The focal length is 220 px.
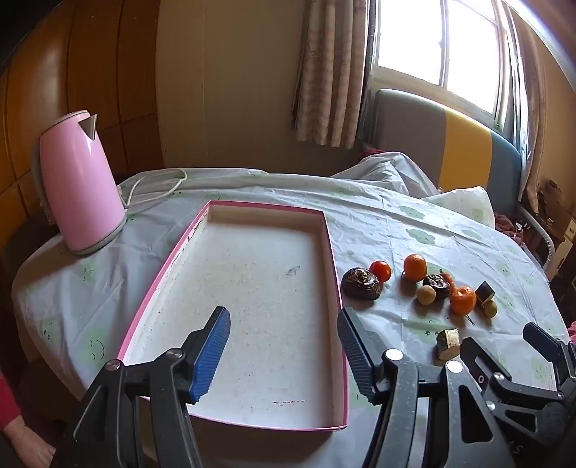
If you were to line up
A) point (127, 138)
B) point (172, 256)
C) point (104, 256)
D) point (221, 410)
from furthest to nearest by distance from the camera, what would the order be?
point (127, 138) → point (104, 256) → point (172, 256) → point (221, 410)

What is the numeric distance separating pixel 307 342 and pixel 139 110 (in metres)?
1.655

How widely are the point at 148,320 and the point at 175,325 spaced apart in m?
0.030

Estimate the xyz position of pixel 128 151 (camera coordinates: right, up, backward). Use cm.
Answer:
(-100.4, 64.6, -106.6)

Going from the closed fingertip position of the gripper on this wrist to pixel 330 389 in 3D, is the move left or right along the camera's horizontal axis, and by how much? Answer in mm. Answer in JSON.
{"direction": "right", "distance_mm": 41}

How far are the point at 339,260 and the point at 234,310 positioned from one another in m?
0.158

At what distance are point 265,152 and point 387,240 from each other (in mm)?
1157

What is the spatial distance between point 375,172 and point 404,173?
15.6 cm

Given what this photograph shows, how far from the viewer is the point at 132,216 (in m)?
0.363

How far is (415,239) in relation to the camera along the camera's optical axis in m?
0.354

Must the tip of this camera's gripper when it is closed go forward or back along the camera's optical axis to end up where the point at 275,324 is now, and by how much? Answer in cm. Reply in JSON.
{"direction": "forward", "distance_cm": 8.1}

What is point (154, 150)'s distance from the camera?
4.381ft

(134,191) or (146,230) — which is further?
(134,191)

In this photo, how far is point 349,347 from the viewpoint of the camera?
89mm

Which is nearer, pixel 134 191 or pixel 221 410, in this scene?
pixel 221 410

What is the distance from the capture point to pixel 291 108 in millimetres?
1081

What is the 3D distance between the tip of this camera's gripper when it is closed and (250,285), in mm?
124

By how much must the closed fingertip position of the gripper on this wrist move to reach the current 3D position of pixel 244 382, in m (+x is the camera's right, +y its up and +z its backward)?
(-0.032, -0.076, -0.031)

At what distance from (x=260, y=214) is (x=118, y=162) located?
129.1 cm

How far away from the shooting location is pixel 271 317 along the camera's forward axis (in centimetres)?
21.7

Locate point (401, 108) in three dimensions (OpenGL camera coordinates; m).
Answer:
(0.580, 0.698, -0.802)

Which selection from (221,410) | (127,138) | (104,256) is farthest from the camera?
(127,138)

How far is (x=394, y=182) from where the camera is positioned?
0.611 m

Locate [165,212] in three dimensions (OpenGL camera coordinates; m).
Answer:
(-0.219, 0.072, -0.366)

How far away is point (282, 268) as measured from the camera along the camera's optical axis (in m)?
0.274

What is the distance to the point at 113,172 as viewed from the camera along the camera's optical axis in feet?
3.238
